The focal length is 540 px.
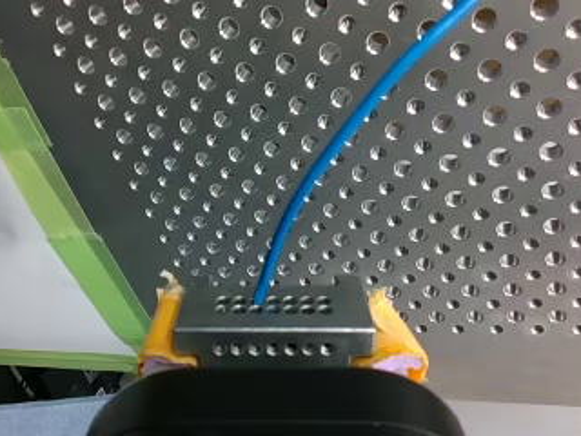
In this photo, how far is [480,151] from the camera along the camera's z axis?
0.244 meters

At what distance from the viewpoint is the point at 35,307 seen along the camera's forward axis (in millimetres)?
426

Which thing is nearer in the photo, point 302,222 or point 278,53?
point 278,53

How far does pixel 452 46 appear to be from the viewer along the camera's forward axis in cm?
21.9

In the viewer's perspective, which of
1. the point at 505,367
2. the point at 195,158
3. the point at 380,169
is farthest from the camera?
the point at 505,367

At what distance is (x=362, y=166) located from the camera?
0.865ft

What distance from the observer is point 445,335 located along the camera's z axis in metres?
0.321

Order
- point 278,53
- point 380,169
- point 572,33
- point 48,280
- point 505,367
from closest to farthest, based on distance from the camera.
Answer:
point 572,33 < point 278,53 < point 380,169 < point 505,367 < point 48,280

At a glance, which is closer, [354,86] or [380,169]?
[354,86]

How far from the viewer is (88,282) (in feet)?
1.255

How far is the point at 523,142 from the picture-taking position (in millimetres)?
236

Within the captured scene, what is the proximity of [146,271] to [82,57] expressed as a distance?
0.147 meters

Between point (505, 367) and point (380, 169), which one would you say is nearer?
point (380, 169)

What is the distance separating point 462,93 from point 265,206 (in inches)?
4.50

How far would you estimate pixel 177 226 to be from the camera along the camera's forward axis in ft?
1.064

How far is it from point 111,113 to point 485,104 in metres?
0.181

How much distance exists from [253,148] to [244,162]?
0.011 m

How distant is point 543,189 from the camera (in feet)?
0.817

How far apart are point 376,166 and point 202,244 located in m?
0.121

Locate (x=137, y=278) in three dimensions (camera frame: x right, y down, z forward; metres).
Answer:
(-0.104, 0.041, 0.366)

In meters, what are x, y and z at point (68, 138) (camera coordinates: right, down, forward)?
(-0.124, -0.044, 0.301)

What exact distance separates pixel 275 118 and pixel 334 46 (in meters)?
0.045

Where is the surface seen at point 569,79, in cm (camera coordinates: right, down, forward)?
(10.6, -5.3, 21.6)
